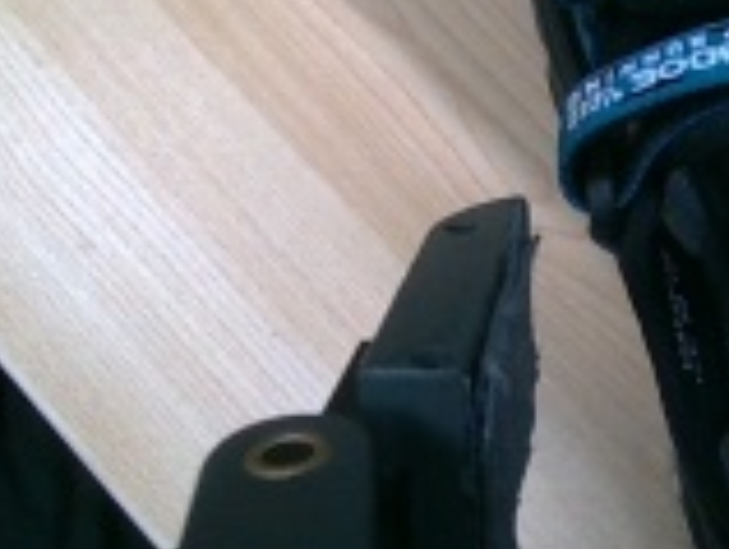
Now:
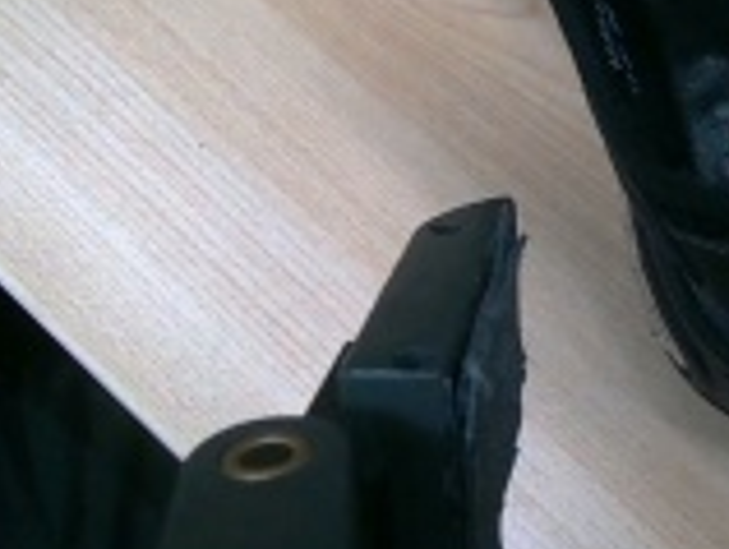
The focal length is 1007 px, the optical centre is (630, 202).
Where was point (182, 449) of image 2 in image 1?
out of view
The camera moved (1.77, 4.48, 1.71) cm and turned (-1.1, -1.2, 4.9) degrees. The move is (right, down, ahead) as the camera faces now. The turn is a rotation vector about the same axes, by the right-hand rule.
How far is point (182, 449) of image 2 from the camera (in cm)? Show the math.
Match in image 1: out of view, so can't triangulate
Depth ≈ 20.4 cm
